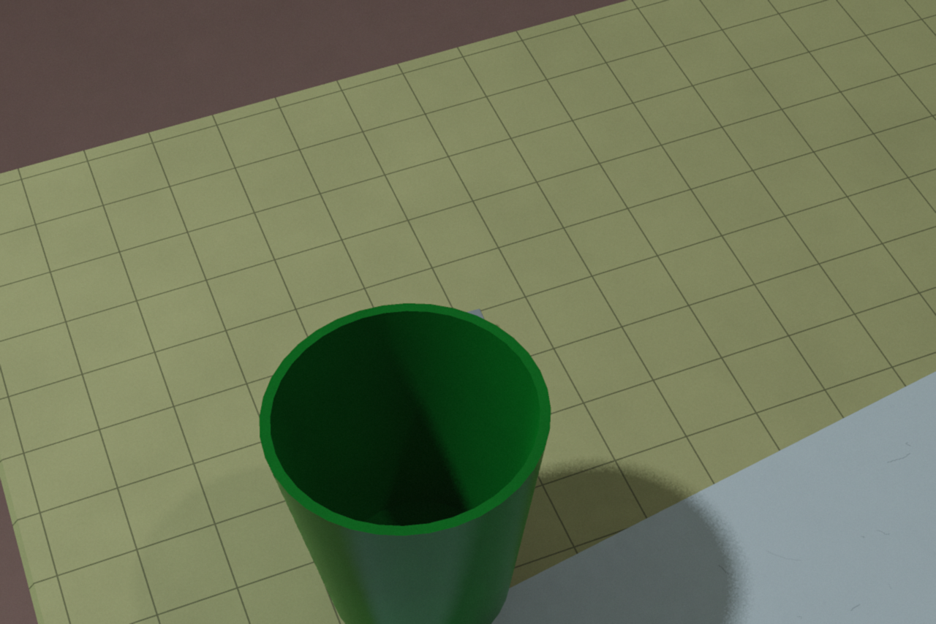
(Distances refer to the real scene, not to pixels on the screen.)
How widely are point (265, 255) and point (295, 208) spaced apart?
0.025m

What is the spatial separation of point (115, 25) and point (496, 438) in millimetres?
1452

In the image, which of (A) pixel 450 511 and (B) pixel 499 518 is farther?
(A) pixel 450 511

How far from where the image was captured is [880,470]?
561mm

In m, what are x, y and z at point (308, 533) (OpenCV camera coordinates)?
(-0.043, 0.060, 0.476)

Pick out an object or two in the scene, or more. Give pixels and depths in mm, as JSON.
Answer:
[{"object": "cup", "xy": [409, 457], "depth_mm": 540}]

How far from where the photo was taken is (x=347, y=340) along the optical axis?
19.80 inches

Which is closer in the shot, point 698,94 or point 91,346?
point 91,346

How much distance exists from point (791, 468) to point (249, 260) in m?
0.206

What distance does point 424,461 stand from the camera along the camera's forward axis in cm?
54.1

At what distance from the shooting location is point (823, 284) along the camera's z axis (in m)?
0.615

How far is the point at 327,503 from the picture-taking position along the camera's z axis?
0.526 metres

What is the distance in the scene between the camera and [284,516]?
0.557 metres

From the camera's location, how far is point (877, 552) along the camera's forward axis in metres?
0.541

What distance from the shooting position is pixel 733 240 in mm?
629

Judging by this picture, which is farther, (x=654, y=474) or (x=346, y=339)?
(x=654, y=474)

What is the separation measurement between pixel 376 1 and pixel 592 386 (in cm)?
135.6

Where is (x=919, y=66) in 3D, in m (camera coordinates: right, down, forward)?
(0.177, -0.096, 0.687)
